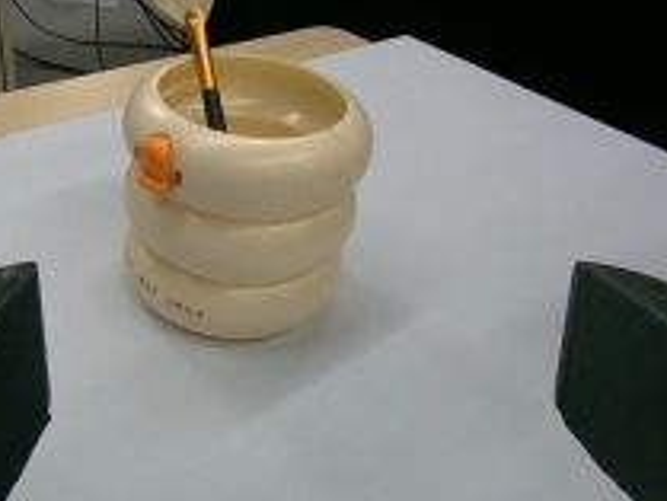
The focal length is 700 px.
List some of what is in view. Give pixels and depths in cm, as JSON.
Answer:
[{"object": "holder", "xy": [247, 196], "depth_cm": 25.3}, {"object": "brush", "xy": [196, 27], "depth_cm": 28.3}]

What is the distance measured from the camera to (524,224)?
42.8 centimetres

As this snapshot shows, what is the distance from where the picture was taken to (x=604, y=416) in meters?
0.095

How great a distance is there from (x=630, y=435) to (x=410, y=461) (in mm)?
189

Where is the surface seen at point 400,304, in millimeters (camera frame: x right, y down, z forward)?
(32, 27, 346)

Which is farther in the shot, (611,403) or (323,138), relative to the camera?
(323,138)

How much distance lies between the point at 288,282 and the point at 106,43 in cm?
211.6

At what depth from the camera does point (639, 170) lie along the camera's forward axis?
512mm

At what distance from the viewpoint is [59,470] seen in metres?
0.233

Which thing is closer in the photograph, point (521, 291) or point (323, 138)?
point (323, 138)

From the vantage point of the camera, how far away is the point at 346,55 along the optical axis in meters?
0.606

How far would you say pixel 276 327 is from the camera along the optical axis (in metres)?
0.300

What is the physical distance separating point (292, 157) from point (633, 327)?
0.583ft

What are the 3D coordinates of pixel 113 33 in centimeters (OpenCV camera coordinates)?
(-73.3, -72.4, 223.6)

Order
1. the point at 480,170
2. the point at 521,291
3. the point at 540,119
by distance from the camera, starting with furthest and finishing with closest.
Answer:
the point at 540,119, the point at 480,170, the point at 521,291

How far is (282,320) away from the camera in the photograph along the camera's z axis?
0.299 metres

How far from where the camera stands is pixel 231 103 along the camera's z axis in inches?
12.71

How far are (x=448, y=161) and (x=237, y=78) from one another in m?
0.200
